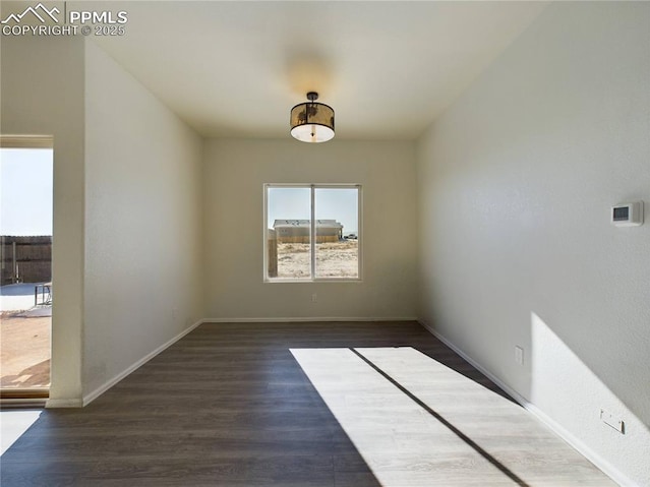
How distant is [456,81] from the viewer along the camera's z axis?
8.81 ft

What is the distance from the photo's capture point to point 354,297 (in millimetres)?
4265

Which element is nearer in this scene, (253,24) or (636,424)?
(636,424)

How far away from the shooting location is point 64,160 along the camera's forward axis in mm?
2057

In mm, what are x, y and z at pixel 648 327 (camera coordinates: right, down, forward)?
(1492, 390, 1282)

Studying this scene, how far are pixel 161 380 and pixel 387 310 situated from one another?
9.88 feet

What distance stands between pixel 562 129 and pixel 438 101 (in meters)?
1.62

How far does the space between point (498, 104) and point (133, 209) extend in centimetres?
338

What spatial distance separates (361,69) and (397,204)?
7.21 feet

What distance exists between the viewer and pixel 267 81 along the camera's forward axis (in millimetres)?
2654

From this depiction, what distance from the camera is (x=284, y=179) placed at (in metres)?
4.22

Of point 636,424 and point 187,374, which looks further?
point 187,374

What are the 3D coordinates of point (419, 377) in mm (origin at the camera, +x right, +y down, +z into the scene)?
(842, 1195, 2477)

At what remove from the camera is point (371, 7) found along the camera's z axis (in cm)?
182

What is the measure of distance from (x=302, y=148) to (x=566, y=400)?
3917 mm

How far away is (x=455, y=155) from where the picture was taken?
121 inches

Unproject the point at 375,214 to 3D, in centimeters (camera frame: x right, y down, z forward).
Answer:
(78, -45, 427)

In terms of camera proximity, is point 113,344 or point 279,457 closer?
point 279,457

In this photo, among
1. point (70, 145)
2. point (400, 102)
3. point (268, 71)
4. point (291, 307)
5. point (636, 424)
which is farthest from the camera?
point (291, 307)

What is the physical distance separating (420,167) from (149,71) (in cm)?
343

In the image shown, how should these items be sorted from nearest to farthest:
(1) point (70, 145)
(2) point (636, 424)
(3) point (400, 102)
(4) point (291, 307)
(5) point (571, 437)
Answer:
(2) point (636, 424) < (5) point (571, 437) < (1) point (70, 145) < (3) point (400, 102) < (4) point (291, 307)

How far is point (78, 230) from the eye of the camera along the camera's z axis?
81.0 inches

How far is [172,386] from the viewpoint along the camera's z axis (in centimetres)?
234
